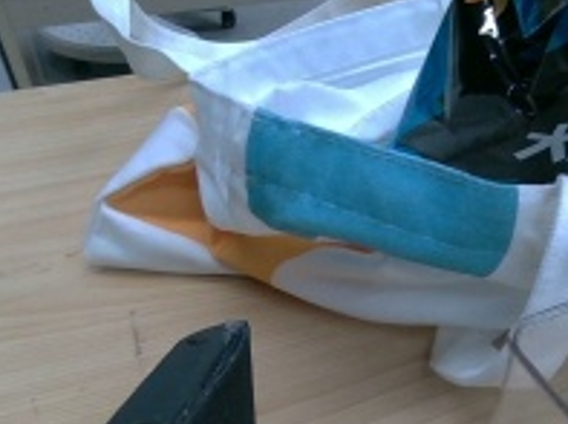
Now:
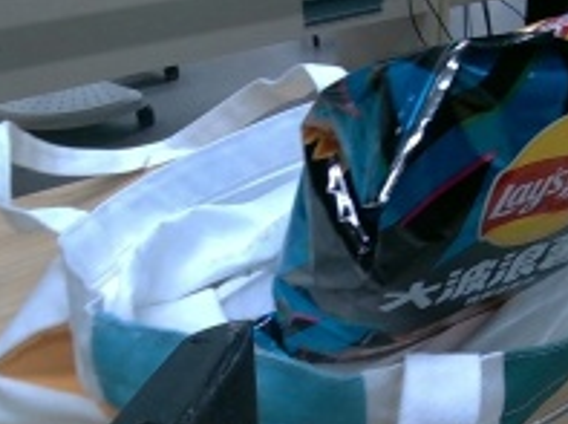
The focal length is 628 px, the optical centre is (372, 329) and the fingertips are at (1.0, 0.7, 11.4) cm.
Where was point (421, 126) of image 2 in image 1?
out of view
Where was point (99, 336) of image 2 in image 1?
[257, 132]
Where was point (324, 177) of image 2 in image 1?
[477, 19]
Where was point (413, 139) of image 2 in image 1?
out of view
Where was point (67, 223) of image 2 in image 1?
[195, 67]
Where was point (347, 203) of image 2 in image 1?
[500, 43]
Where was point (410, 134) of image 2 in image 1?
out of view
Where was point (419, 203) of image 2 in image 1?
out of view
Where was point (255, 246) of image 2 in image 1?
[361, 126]
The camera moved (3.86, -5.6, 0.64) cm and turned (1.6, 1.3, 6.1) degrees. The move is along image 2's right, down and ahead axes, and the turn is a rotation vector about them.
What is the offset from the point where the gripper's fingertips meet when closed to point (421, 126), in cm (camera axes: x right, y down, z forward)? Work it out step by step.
In image 1: out of view, so can't triangulate
Estimated depth ≈ 17.2 cm
Right of the camera = (x − centre x) × depth ÷ focal length = (421 − 372) × 17.2 ÷ 628 = 1.3 cm
Down from the camera = (y − centre y) × depth ÷ focal length = (126 − 329) × 17.2 ÷ 628 = -5.6 cm
Offset = (right, down, depth) − fingertips = (1.3, -5.6, 17.2) − (1.0, 0.7, 11.4) = (0.3, -6.3, 5.8) cm
Would closing now pinch that exact spot? no
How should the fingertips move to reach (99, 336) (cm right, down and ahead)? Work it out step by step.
In image 1: (257, 132)
Lens distortion: small
Without the rotation = (257, 132) rotated by (-1.6, -1.3, -6.1) degrees = (224, 164)
Disparity in y = 164 − 336 = -172 px
Pixels from centre = 164 − 329 = -165 px
Depth = (focal length × move down − pixels from centre × move ahead) ÷ disparity = (628 × (-5.6) − (-165) × 0.64) ÷ (-172) = (-3516.8 − (-105.6)) ÷ (-172) = -3411.2 ÷ (-172) = 19.8 cm
Right of the camera = (x − centre x) × depth ÷ focal length = (99 − 372) × 19.8 ÷ 628 = -8.6 cm
Down from the camera = (y − centre y) × depth ÷ focal length = (336 − 329) × 19.8 ÷ 628 = 0.2 cm
Offset = (right, down, depth) − fingertips = (-8.6, 0.2, 19.8) − (1.0, 0.7, 11.4) = (-9.6, -0.5, 8.4) cm
Would closing now pinch that exact spot? no
